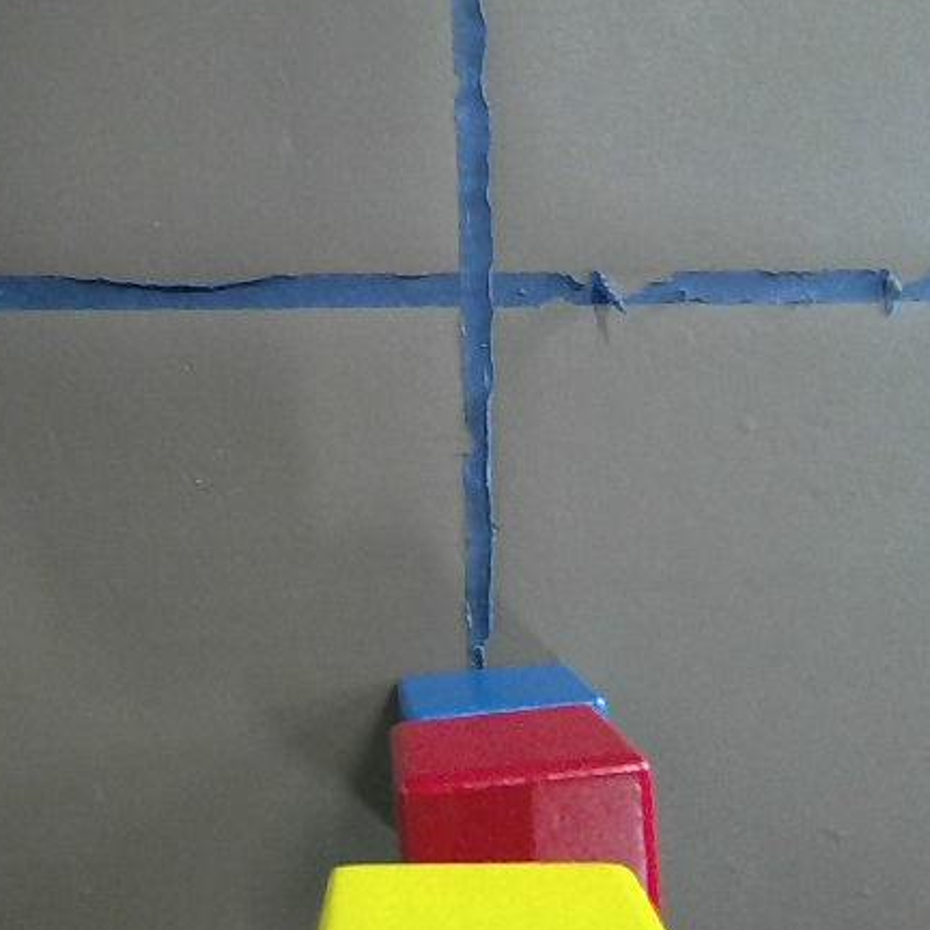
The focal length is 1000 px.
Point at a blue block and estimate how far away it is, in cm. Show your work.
Position in the image: (459, 687)
Edge pixels: (399, 695), (590, 688)
Apparent size = √((590 - 399)² + (695 - 688)²) = 191 px
True size ≈ 5.1 cm
Distance = focal length × true size / apparent size = 1000 × 5.1 / 191 = 26.7 cm
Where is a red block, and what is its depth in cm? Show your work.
Position in the image: (552, 784)
Edge pixels: (397, 805), (653, 805)
Apparent size = 653 - 397 = 256 px
True size ≈ 5.4 cm
Distance = focal length × true size / apparent size = 1000 × 5.4 / 256 = 21.1 cm
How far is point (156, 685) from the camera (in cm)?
28.5
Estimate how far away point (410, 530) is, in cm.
29.0
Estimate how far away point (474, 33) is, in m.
0.29
